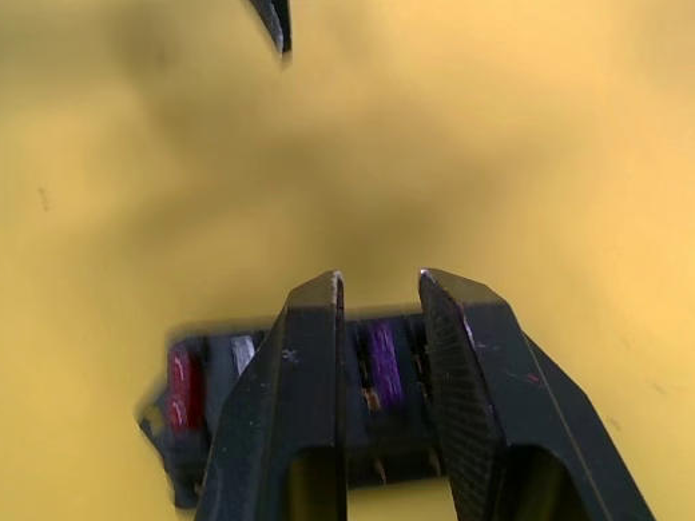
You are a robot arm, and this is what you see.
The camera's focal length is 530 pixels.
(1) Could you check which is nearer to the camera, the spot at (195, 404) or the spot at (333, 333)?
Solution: the spot at (333, 333)
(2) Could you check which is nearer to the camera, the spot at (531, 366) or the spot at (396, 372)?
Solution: the spot at (531, 366)
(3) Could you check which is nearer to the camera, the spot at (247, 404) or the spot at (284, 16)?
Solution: the spot at (247, 404)
